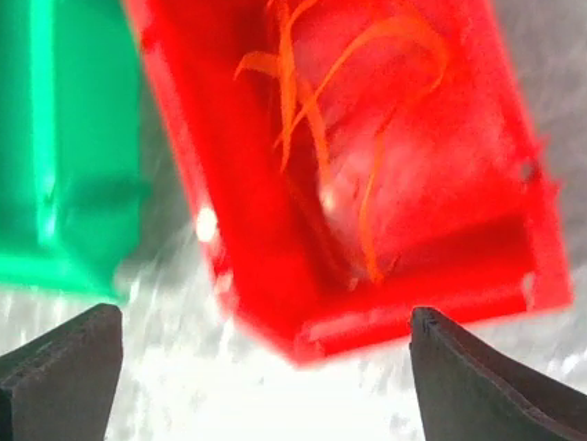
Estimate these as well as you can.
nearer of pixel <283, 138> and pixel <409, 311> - pixel <409, 311>
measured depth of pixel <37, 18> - 237 millimeters
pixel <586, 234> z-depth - 256 millimeters
